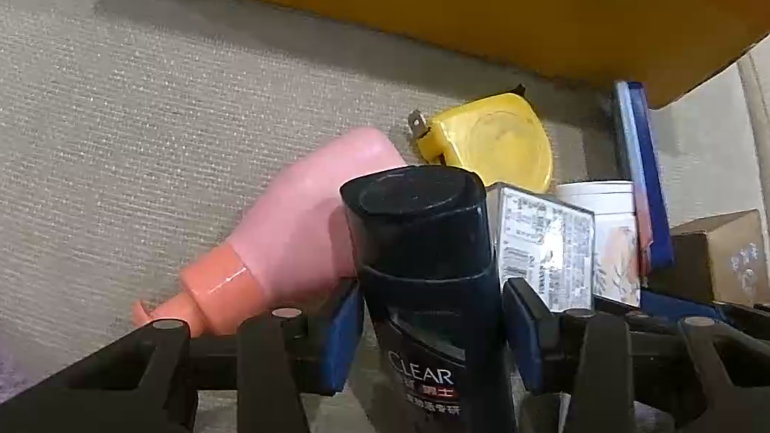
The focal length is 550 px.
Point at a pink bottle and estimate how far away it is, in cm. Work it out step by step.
Position in the image: (288, 248)
Edges: (246, 213), (317, 291)
Apparent size = √((317 - 246)² + (291 - 213)²) = 105 px
Actual size ≈ 3.1 cm
Depth = focal length · actual size / apparent size = 550 · 3.1 / 105 = 16.2 cm
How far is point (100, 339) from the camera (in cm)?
14.6
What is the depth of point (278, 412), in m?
0.068
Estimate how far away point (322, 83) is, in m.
0.214
